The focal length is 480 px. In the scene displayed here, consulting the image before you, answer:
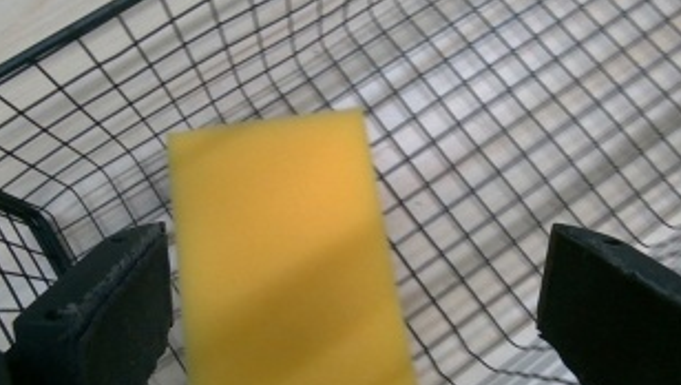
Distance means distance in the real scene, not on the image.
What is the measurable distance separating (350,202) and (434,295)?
55mm

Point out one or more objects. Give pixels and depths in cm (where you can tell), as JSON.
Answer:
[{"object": "basket mesh", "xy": [562, 96]}, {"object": "sponge", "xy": [295, 284], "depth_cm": 14.8}]

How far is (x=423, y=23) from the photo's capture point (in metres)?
0.21

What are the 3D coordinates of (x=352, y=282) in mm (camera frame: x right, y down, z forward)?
(4, 28, 149)

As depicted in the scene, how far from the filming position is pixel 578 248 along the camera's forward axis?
0.286ft

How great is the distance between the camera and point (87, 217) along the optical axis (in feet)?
0.60

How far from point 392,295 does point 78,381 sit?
0.339 feet

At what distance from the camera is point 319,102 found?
20.2 cm

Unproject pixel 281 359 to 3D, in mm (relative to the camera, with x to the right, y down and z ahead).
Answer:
(-18, 50, 141)

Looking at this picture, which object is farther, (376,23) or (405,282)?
(376,23)

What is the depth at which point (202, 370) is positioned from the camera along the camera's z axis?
0.457ft

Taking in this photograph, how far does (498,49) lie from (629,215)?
0.09 m

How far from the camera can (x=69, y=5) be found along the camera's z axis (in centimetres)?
21.1

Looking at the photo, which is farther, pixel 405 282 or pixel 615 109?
pixel 615 109

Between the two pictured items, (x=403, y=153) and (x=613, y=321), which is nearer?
(x=613, y=321)

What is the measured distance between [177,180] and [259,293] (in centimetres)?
4.6

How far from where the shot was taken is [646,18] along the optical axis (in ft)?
0.72

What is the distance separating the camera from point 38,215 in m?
0.18
